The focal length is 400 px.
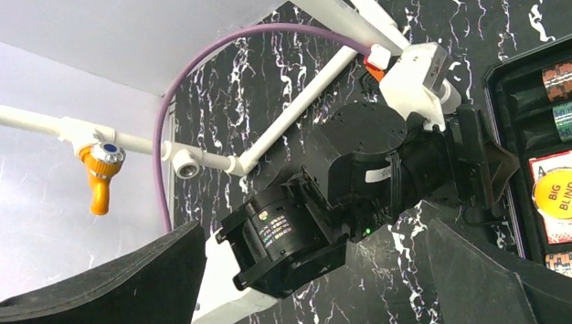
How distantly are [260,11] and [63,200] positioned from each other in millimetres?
585

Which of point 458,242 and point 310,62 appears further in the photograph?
point 310,62

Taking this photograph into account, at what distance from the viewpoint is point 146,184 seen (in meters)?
1.038

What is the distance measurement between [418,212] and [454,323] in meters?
0.418

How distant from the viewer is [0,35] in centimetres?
89.3

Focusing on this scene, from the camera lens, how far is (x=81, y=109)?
3.230 ft

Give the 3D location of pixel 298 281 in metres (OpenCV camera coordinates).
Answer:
(0.010, 0.095, 0.312)

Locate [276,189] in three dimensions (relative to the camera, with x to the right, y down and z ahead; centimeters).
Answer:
(-0.7, 2.2, 32.0)

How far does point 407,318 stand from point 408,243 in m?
0.097

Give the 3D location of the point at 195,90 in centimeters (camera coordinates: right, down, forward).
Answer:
(-21.7, -17.4, 100.0)

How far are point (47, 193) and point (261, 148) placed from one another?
1.591 feet

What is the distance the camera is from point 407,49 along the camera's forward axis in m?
0.341

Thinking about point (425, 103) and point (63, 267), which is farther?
point (63, 267)

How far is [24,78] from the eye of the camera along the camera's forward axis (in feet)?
3.011

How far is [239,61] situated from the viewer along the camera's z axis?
88.9cm

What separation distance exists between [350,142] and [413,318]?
0.329 meters

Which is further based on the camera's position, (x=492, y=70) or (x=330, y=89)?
(x=330, y=89)

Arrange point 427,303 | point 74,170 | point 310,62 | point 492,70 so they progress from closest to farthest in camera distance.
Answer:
point 492,70 → point 427,303 → point 310,62 → point 74,170

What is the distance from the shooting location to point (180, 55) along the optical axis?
0.982 m

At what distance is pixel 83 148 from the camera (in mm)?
552

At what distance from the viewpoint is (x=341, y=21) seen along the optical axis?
338 mm

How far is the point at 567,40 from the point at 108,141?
569mm

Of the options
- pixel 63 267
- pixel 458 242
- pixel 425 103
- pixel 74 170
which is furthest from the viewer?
pixel 74 170
